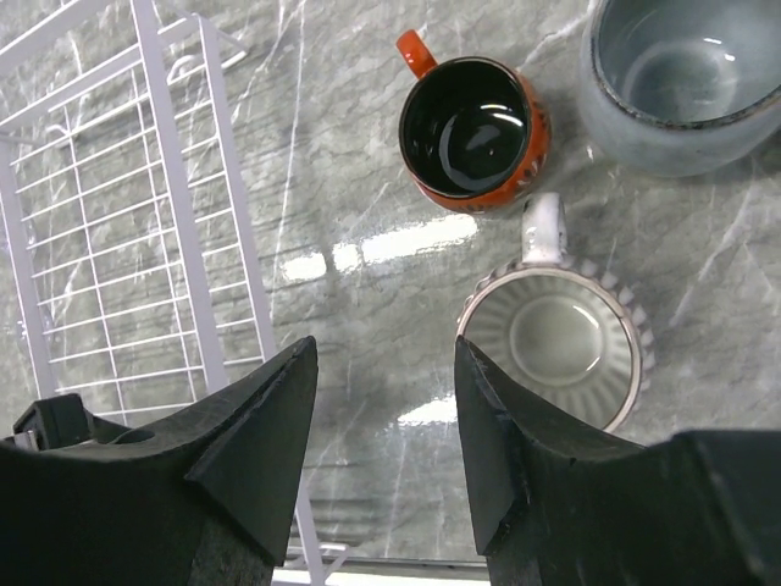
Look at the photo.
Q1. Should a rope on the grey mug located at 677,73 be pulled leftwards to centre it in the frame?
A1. yes

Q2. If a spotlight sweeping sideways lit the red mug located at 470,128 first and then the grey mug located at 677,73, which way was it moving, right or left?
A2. right

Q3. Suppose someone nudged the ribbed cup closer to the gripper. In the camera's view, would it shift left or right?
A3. left

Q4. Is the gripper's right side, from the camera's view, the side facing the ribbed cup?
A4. yes

